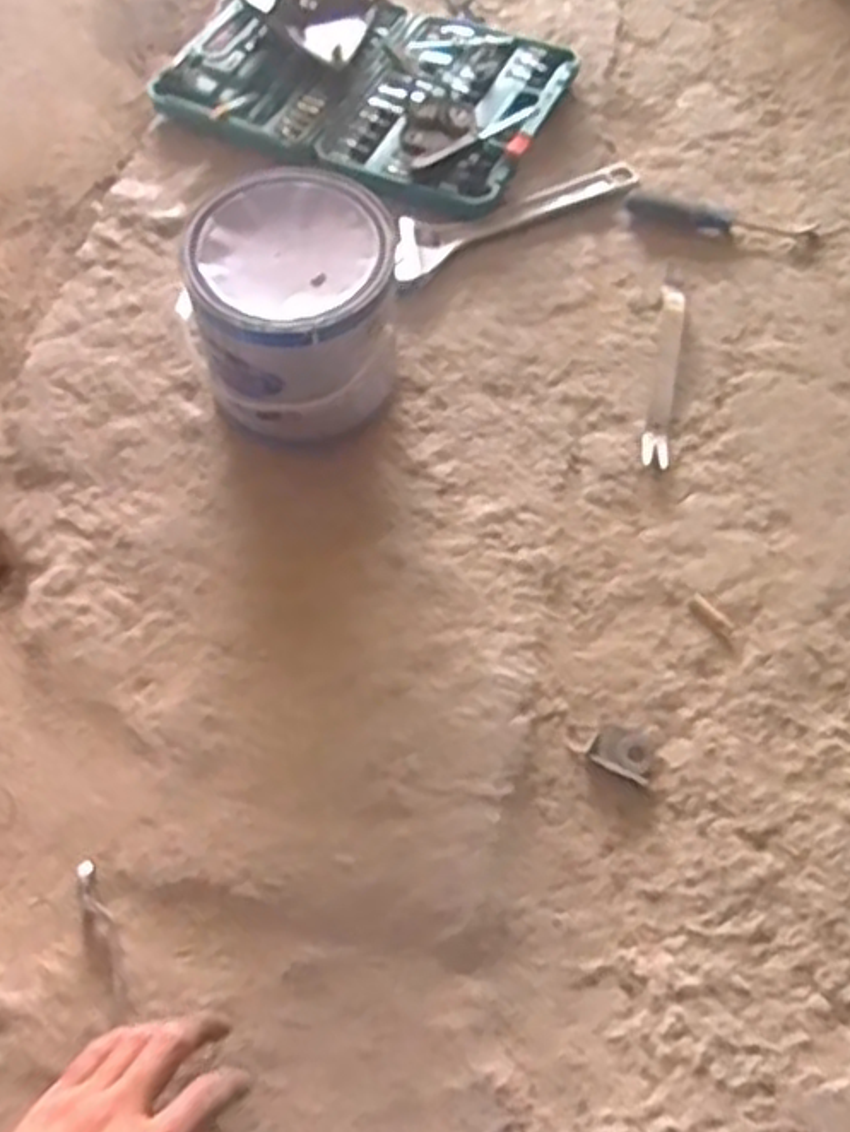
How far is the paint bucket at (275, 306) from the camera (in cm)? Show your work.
Endpoints: (288, 167), (288, 442)
Actual size ≈ 21.5 cm
Size in the image = 442 - 167 = 275 px
Focal length ≈ 1020 px
Distance from the camera = focal length · actual size / size in the image = 1020 · 21.5 / 275 = 79.7 cm
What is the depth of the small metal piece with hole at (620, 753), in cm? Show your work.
Endpoints: (592, 739), (654, 770)
Actual size ≈ 4.7 cm
Size in the image = √((654 - 592)² + (770 - 739)²) = 69 px
Distance from the camera = focal length · actual size / size in the image = 1020 · 4.7 / 69 = 69.5 cm
